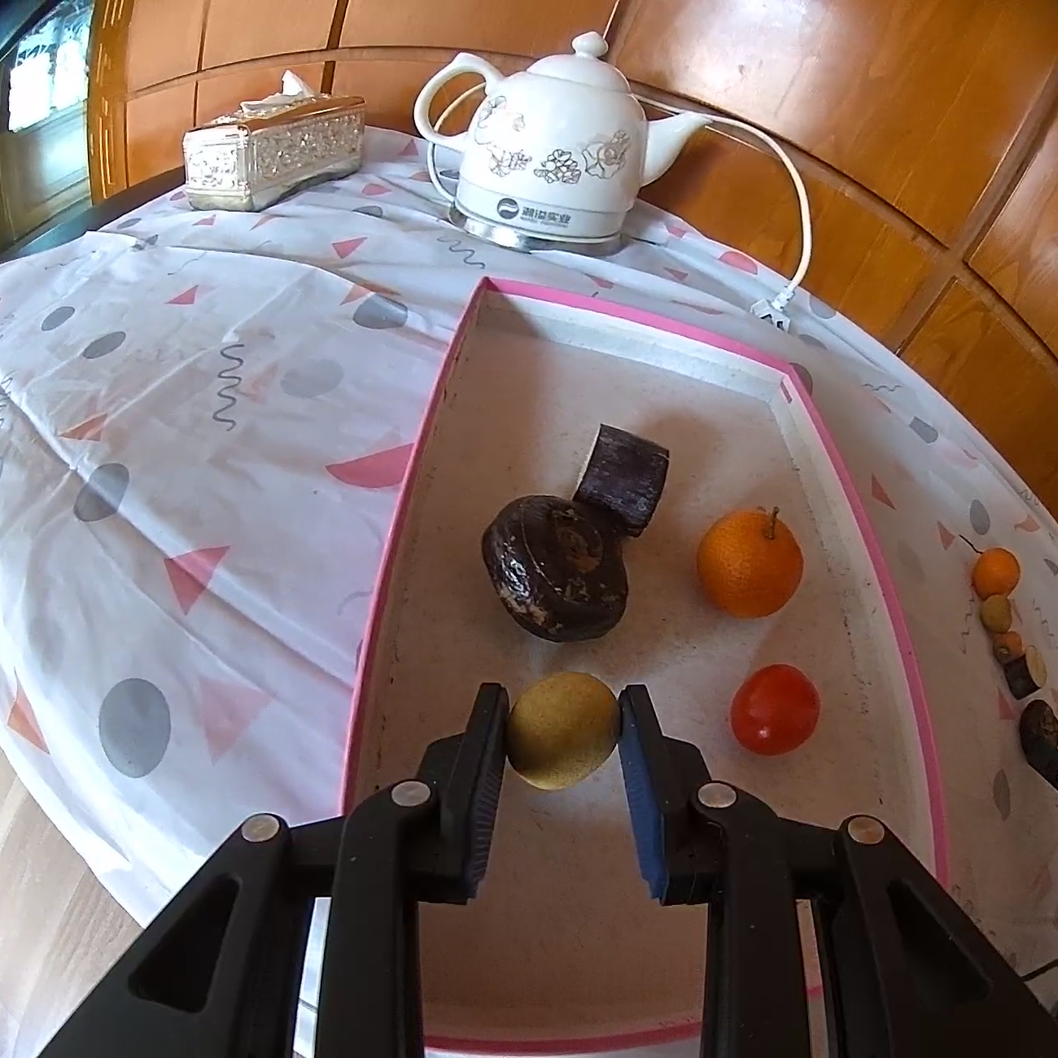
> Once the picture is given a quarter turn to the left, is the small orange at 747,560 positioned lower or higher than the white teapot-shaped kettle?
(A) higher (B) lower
(A) higher
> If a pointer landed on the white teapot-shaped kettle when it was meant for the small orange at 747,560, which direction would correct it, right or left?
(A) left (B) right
(B) right
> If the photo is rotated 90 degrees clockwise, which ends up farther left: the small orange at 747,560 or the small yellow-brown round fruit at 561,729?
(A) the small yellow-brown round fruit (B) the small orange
(A) the small yellow-brown round fruit
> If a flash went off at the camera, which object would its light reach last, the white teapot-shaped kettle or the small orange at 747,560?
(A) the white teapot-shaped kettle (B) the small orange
(A) the white teapot-shaped kettle
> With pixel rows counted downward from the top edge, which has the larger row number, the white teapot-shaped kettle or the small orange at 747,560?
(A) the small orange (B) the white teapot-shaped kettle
(A) the small orange
